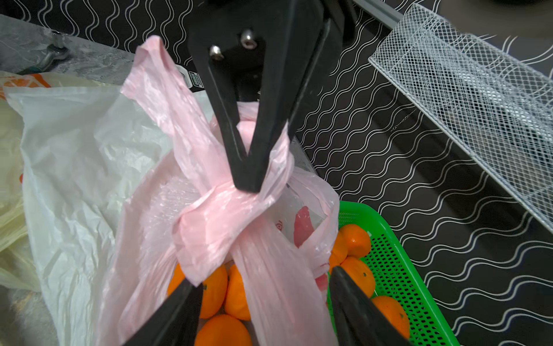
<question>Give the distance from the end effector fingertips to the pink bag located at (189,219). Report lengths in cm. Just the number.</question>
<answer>4.9</answer>
